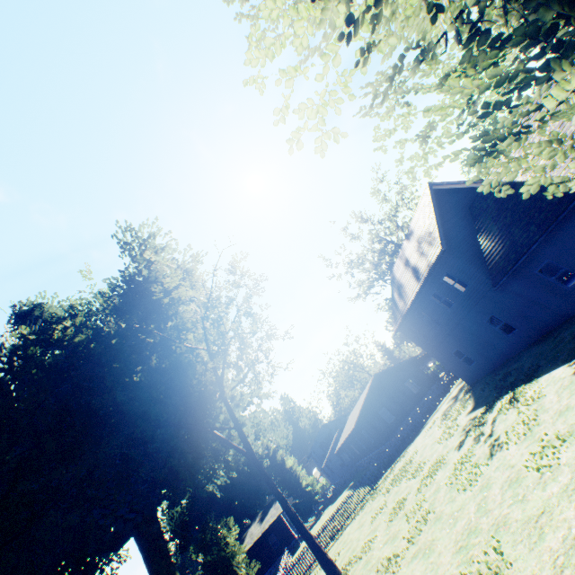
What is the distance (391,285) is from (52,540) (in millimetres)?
34984

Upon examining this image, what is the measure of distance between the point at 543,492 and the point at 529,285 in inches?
470

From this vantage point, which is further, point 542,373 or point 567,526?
point 542,373

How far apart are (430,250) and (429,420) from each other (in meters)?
17.1

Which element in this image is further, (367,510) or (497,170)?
(367,510)

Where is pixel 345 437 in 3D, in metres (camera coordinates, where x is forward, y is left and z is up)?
(37.84, -7.63, -19.69)

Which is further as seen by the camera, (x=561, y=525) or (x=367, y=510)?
(x=367, y=510)

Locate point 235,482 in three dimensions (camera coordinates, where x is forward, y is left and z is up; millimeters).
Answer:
(54688, 9827, -37170)

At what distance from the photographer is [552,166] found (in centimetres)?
227

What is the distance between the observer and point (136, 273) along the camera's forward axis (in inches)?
1136

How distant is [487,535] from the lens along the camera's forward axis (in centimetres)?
721

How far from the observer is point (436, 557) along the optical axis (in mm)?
8430

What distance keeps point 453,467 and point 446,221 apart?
14864mm

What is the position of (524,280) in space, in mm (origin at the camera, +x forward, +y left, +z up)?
(15219, -12532, 357)

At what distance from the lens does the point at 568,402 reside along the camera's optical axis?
8680 mm

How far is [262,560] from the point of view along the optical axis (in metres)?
38.2

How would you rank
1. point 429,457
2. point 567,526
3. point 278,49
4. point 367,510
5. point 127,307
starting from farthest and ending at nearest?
point 127,307, point 367,510, point 429,457, point 567,526, point 278,49

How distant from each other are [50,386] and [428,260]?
24.8 metres

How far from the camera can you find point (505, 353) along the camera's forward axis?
18.7 m

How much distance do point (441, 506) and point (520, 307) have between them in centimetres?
1157

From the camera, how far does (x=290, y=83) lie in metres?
2.20

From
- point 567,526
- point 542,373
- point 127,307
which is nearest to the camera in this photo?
point 567,526

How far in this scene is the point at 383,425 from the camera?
106 ft
